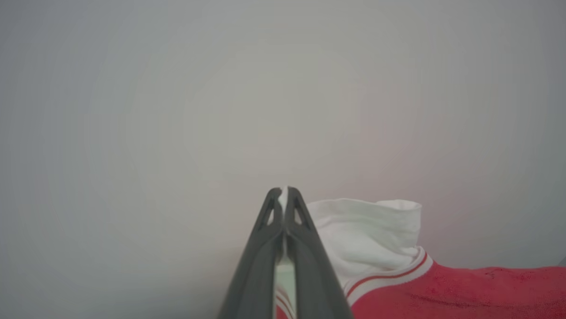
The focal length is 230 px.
Relative to the camera, pixel (x=325, y=62) sits at a depth of 11.0 inches.
From the lens, pixel (x=415, y=52) is about 11.3 inches away.
Judging by eye, pixel (x=377, y=77) is 11.3 inches from the camera.
The camera sees pixel (x=361, y=70) at a depth of 11.2 inches.
In camera coordinates, pixel (x=363, y=76) has a depth of 11.2 inches.
Pixel (x=451, y=46) sits 11.3 inches from the camera.
Pixel (x=371, y=64) and pixel (x=451, y=46) sit about 4.3 inches from each other.
The range from the camera to pixel (x=371, y=64) is 11.2 inches.
